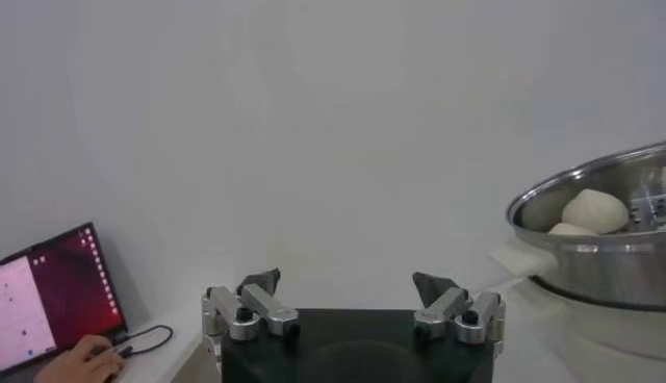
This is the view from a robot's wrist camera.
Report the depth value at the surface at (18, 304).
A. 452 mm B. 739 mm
B

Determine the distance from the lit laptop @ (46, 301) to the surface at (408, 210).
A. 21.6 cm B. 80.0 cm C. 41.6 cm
B

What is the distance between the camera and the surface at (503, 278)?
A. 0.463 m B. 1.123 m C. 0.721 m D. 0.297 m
C

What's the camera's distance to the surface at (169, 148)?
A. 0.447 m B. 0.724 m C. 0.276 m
B

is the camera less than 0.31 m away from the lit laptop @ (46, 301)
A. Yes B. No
B

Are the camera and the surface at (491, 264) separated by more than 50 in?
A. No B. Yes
A

